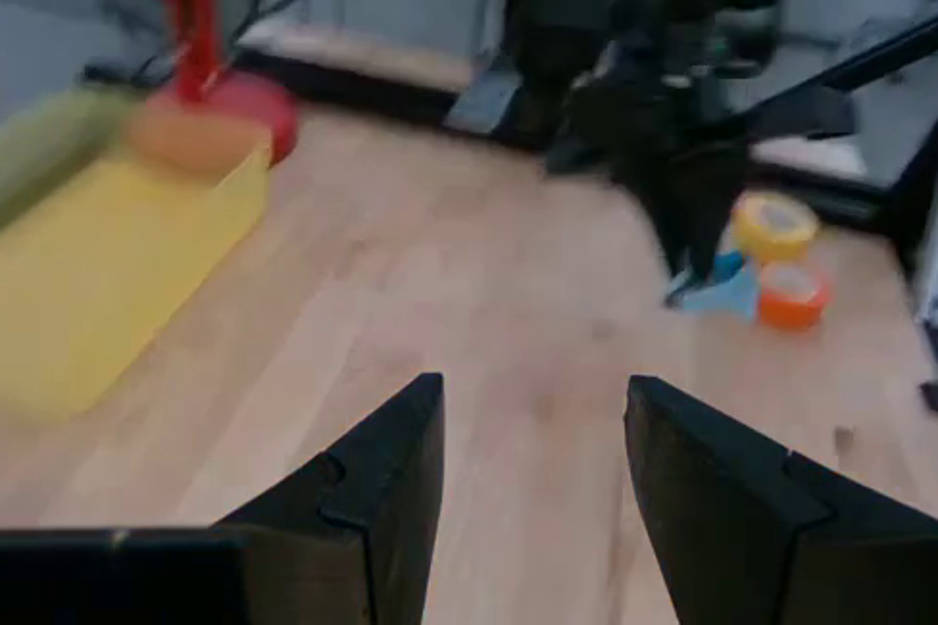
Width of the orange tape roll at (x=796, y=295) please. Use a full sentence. The breadth of the orange tape roll at (x=796, y=295) is about 5.5 centimetres.
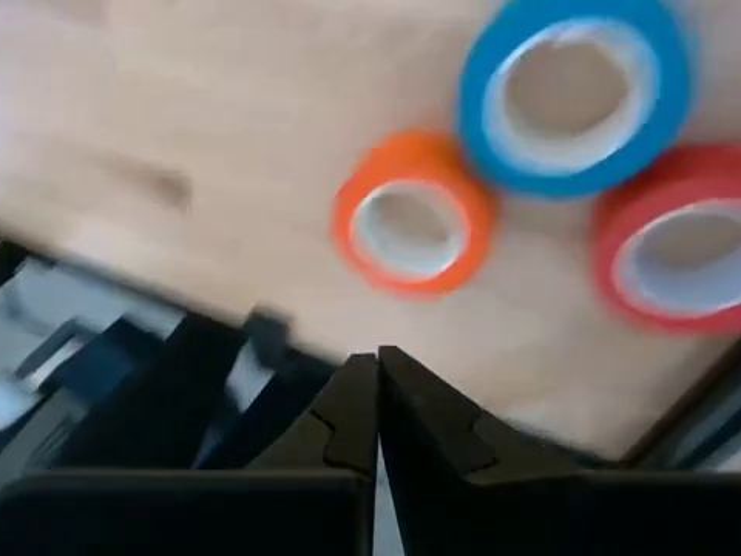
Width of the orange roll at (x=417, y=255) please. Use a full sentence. The breadth of the orange roll at (x=417, y=255) is about 5.9 centimetres.
